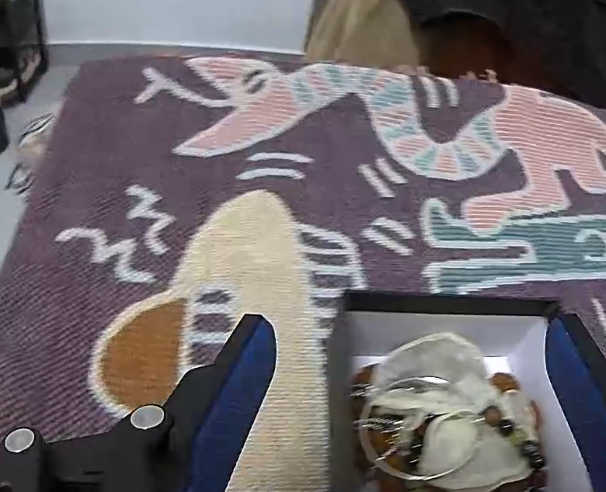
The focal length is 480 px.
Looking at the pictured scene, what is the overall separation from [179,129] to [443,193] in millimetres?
194

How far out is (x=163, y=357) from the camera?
227 millimetres

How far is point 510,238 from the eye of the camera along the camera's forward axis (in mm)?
304

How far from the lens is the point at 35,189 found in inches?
10.69

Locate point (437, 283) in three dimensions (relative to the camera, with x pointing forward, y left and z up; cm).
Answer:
(27.5, -7.8, -2.3)

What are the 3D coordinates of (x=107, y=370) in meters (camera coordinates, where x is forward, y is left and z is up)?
(0.217, 0.098, -0.062)

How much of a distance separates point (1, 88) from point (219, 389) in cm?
172.4

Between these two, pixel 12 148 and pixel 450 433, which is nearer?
pixel 450 433

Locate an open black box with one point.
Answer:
(355, 432)

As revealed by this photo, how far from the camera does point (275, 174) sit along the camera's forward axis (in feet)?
1.04

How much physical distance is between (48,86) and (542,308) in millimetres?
1799

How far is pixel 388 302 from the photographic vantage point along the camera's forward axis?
202mm

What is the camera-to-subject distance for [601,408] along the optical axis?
0.07 meters

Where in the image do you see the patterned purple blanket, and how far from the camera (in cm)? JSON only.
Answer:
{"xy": [132, 153], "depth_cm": 30.8}

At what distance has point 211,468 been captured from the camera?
0.264 ft

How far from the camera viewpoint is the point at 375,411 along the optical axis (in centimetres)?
19.6

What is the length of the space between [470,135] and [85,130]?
0.982 feet

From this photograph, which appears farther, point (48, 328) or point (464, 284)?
point (464, 284)

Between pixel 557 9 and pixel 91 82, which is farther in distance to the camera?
pixel 557 9
